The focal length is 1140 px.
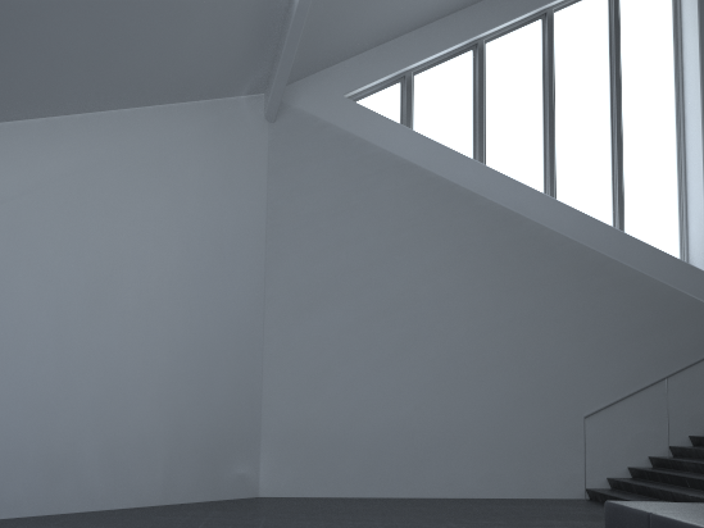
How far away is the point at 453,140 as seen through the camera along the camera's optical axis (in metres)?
18.8

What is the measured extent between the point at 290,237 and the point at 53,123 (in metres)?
4.78

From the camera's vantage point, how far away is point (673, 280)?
19110 mm

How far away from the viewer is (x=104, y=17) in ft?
41.7

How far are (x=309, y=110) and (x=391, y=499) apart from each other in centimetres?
596

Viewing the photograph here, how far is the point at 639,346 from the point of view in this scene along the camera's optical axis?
18.8m

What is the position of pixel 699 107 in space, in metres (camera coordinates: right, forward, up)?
(5.92, 19.77, 2.69)

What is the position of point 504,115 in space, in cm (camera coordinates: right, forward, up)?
(254, 1917, 248)

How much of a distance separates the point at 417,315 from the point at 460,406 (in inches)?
60.8

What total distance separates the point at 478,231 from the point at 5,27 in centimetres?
882

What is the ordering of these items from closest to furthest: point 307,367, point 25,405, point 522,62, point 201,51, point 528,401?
point 25,405, point 201,51, point 307,367, point 528,401, point 522,62

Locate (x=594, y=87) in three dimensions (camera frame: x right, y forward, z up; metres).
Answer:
(4.16, 19.79, 3.04)

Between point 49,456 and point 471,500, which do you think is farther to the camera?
point 471,500

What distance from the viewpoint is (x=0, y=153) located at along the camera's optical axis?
12471 mm

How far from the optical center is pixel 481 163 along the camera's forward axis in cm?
1825

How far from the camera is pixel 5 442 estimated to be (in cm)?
1218

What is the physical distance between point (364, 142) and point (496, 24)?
10.3 feet

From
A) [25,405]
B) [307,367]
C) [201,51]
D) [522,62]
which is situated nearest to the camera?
[25,405]

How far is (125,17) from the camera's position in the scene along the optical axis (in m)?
13.0

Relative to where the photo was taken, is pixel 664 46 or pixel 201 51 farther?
pixel 664 46

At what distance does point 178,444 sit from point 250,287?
2732mm

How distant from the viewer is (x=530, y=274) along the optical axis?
720 inches
